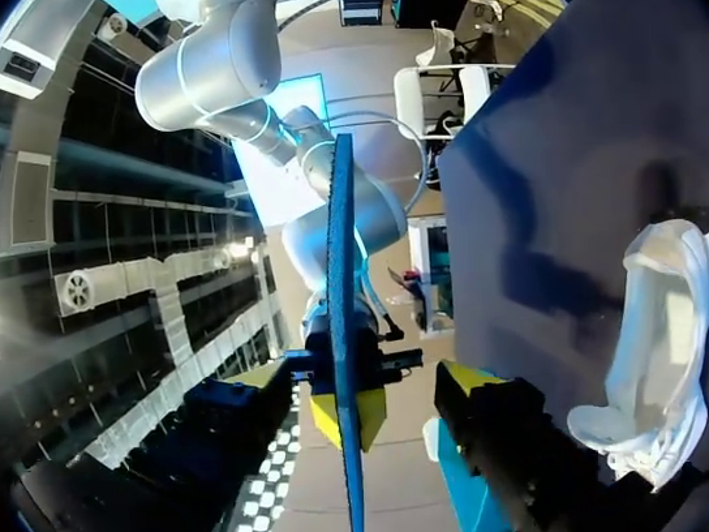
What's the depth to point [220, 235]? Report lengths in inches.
251.9 inches
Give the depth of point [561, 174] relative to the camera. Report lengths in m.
0.295 metres
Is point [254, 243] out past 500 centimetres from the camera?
yep
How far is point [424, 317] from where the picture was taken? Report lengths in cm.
171.3 centimetres
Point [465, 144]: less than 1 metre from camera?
yep
